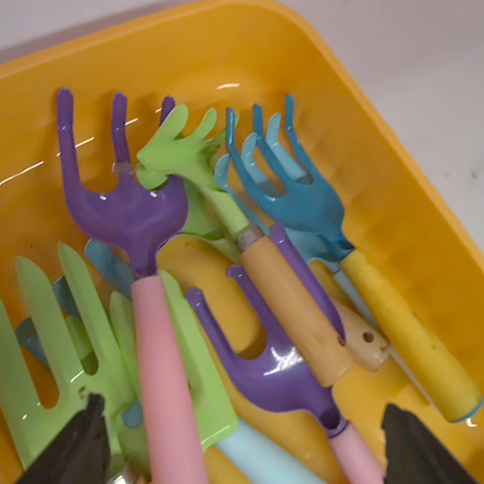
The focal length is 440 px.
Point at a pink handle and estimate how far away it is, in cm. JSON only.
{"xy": [175, 454], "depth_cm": 20.1}
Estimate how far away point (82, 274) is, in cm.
23.5
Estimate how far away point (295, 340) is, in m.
0.235
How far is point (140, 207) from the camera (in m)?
0.252
